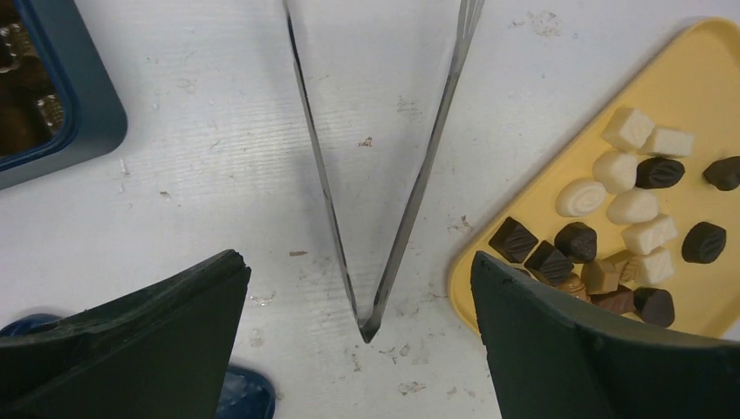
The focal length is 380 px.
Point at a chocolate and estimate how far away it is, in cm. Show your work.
Location: (705, 240)
Opposite edges: (697, 263), (711, 223)
Size in the image = √((711 − 697)² + (263 − 223)²) = 42 px
True size ≈ 3.4 cm
Depth = focal length × true size / size in the image = 380 × 3.4 / 42 = 30.8 cm
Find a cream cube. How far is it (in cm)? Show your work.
Location: (627, 130)
Opposite edges: (611, 119), (645, 140)
Size in the image = √((645 − 611)² + (140 − 119)²) = 40 px
True size ≈ 2.9 cm
Depth = focal length × true size / size in the image = 380 × 2.9 / 40 = 27.6 cm
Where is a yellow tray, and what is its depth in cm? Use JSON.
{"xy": [684, 89], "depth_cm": 29.5}
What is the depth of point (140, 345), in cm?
8.2
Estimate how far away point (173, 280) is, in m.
0.108
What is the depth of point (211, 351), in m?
0.116
